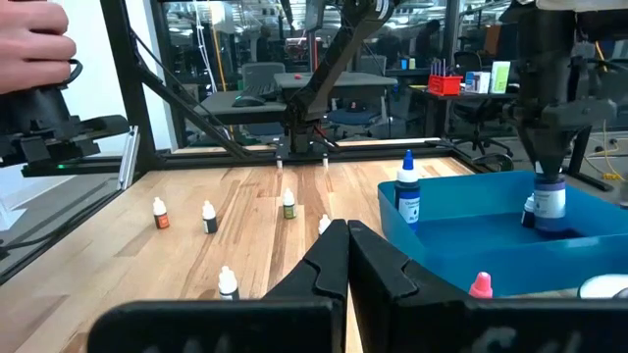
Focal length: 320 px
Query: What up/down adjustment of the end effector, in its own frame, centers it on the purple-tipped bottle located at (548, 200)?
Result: Down 11.2cm
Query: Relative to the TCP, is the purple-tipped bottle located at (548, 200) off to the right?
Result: Yes
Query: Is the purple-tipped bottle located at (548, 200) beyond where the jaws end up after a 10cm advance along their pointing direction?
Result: Yes
